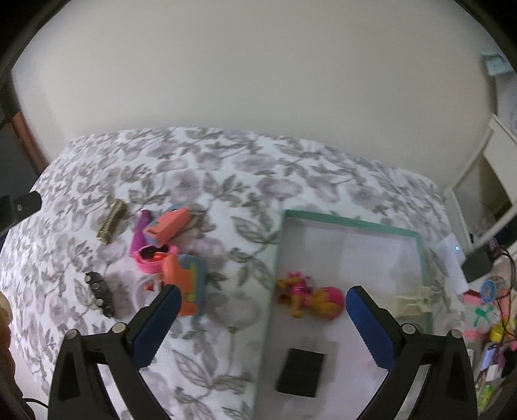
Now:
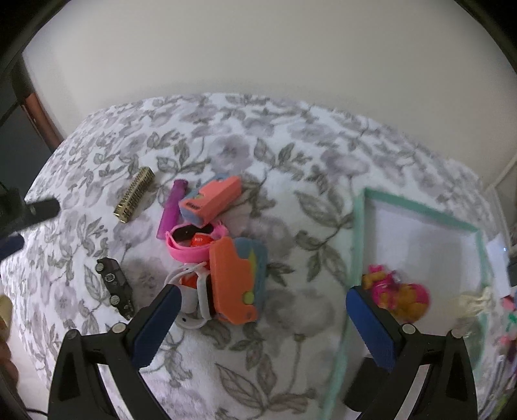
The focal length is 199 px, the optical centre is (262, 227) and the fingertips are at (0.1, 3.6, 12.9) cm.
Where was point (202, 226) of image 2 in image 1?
[159, 247]
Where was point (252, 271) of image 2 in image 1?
[192, 278]
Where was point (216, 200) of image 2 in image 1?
[170, 227]
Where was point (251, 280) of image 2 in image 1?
[192, 285]
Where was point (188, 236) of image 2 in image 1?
[151, 254]
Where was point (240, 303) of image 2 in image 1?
[184, 302]
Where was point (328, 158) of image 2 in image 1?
[264, 185]
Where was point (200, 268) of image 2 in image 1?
[156, 277]
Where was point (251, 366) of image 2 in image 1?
[197, 352]
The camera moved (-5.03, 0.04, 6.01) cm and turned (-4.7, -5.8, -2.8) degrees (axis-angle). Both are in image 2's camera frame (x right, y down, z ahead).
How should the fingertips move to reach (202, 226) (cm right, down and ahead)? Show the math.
Match in image 1: (159, 247)
Lens distortion: too large to triangulate
Depth by eye ≈ 18.2 cm
Right of the camera ≈ -5.7 cm
Down from the camera ≈ -0.1 cm
Offset = (right, down, depth) − fingertips = (-5.7, -0.1, 18.2) − (0.1, 3.6, 12.9) = (-5.8, -3.7, 5.3) cm
Is that point where the fingertips would close? no
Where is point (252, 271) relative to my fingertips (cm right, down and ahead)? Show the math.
Match in image 1: (192, 278)
Lens distortion: too large to triangulate
Depth by eye ≈ 16.3 cm
Right of the camera = (x − centre x) × depth / focal length = (252 − 262) × 16.3 / 199 = -0.8 cm
Down from the camera = (y − centre y) × depth / focal length = (271 − 227) × 16.3 / 199 = 3.6 cm
Offset = (right, down, depth) − fingertips = (-0.8, 3.6, 16.3) − (0.1, 3.6, 12.9) = (-0.9, 0.0, 3.4) cm
Is that point where the fingertips would close? no
